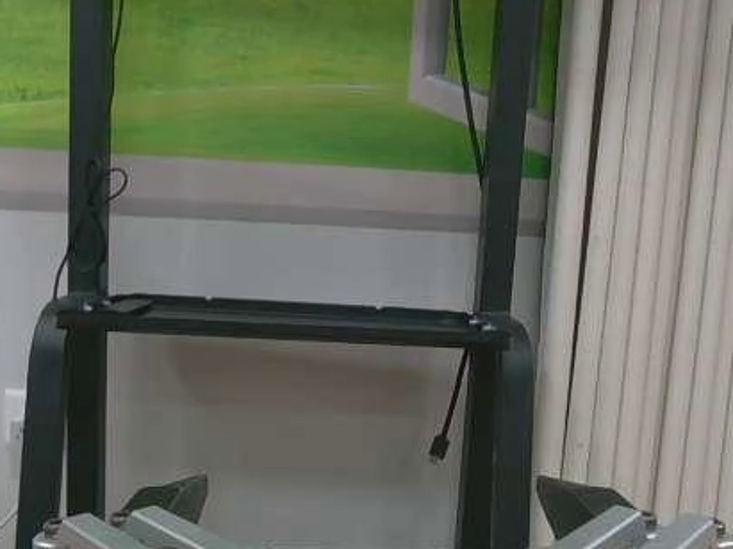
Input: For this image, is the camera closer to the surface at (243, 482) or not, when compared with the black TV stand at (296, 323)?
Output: nope
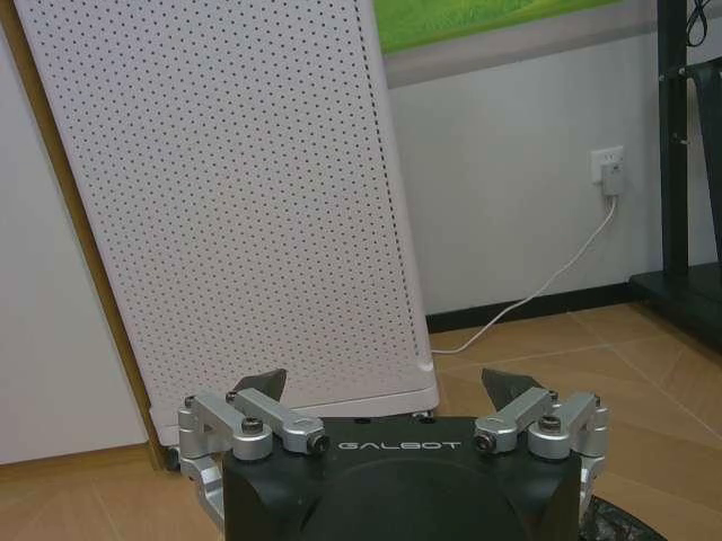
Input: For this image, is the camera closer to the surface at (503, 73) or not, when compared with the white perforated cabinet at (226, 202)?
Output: nope
